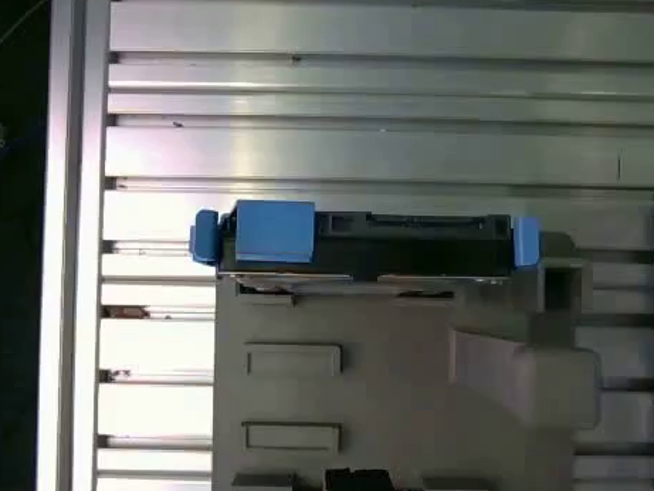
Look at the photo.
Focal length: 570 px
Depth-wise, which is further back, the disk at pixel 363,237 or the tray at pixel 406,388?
The tray.

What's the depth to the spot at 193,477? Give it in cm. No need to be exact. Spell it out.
Thirty-three centimetres.

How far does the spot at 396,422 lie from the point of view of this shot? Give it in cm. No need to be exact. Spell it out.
Thirty-three centimetres.

